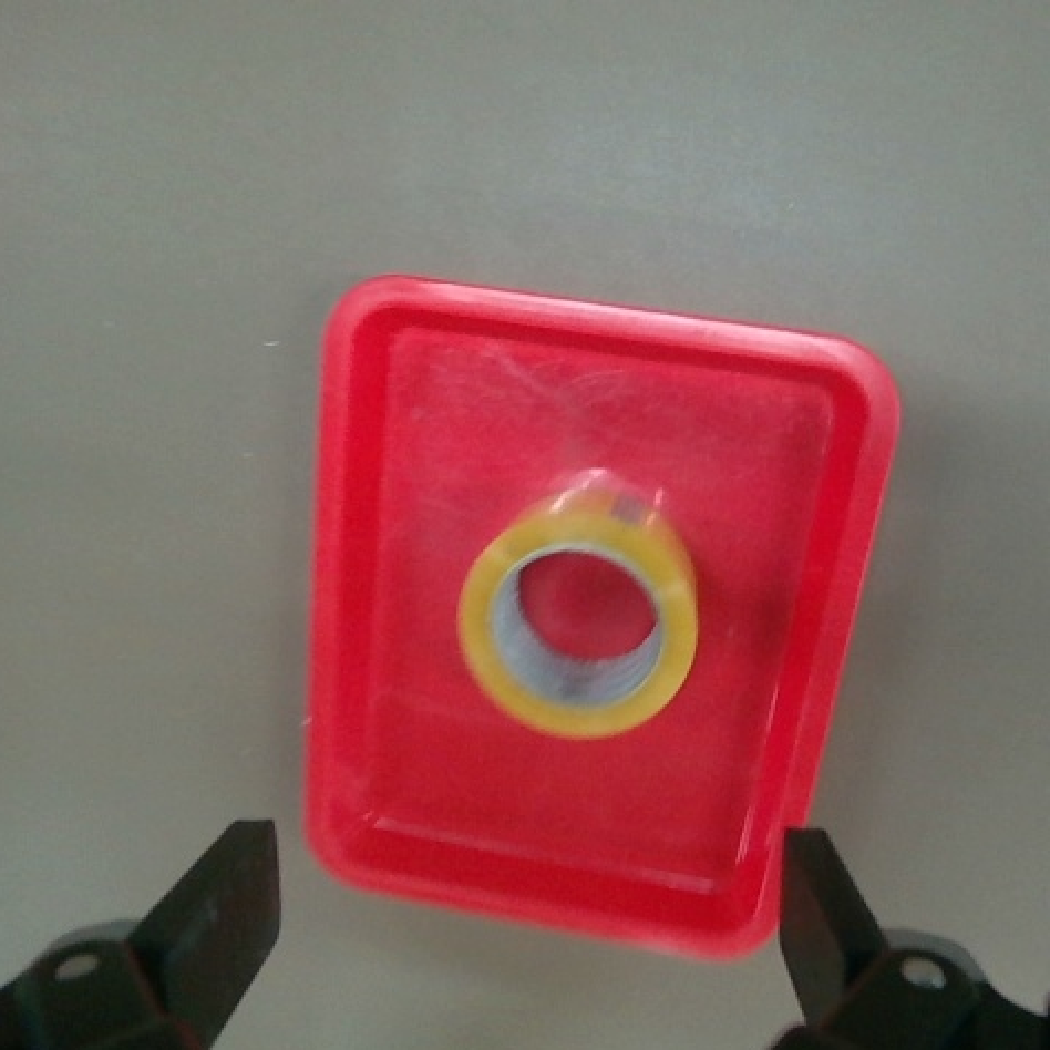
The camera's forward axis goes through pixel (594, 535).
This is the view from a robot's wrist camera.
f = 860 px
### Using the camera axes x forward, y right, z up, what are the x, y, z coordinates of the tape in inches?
[16.5, -0.6, -3.1]

